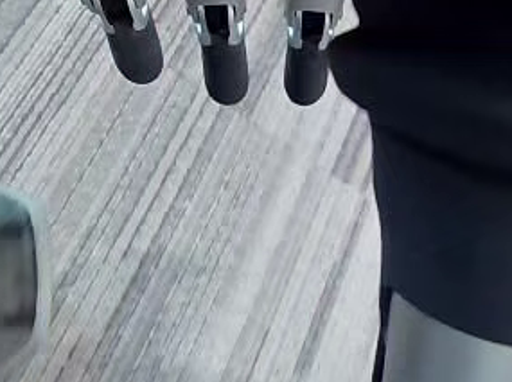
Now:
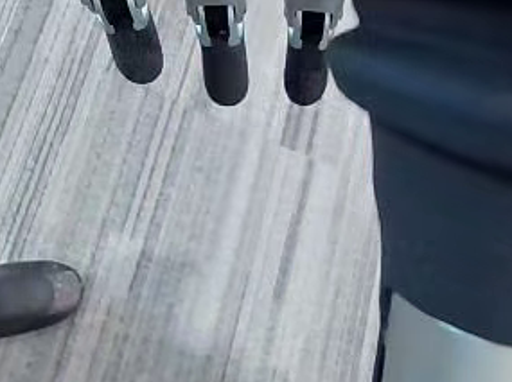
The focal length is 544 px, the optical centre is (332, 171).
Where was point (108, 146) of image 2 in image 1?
[115, 131]
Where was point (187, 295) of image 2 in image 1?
[180, 353]
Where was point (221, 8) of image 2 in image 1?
on the gripper
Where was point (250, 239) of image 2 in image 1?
[279, 289]
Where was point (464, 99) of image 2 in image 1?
on the gripper
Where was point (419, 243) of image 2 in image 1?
on the gripper
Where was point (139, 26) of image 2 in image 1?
on the gripper
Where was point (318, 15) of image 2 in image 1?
on the gripper
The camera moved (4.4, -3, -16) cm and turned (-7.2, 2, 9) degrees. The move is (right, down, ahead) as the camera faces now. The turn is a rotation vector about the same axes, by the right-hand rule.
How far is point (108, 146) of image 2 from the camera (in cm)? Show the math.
Match in image 1: (115, 131)
Lens distortion: small
Corrected for the turn = (115, 131) rotated by (7.2, -2, -9) degrees = (80, 98)
Disparity in y = 98 − 146 = -48 px
Pixels from centre = 98 − 171 = -73 px
Depth = (focal length × move down − pixels from centre × move ahead) ÷ disparity = (544 × (-3) − (-73) × (-16)) ÷ (-48) = (-1632 − 1168) ÷ (-48) = -2800 ÷ (-48) = 58.3 cm
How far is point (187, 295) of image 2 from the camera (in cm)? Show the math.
Match in image 1: (180, 353)
Lens distortion: small
Corrected for the turn = (180, 353) rotated by (7.2, -2, -9) degrees = (190, 303)
Disparity in y = 303 − 295 = 8 px, too small to triangulate
Depth by eye ≈ 58.5 cm
